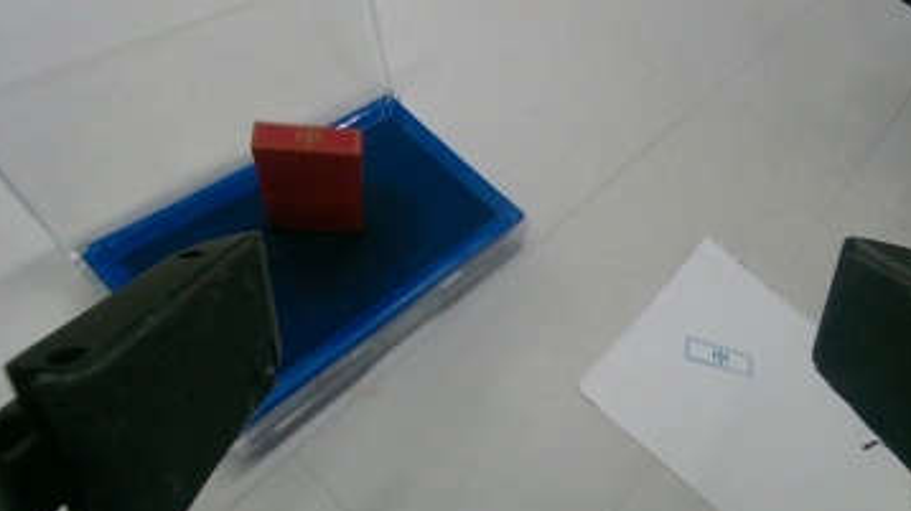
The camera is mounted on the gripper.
Query: how wide would u say the small red block located at x=306, y=174 is
Result: About 32 mm.
Query: From where this photo was taken, how far away is the blue tray located at x=464, y=247?
Result: About 211 mm.
Query: Ranking the white paper sheet located at x=785, y=433 and the small red block located at x=306, y=174 by distance from the camera, which comes out farther?
Result: The white paper sheet.
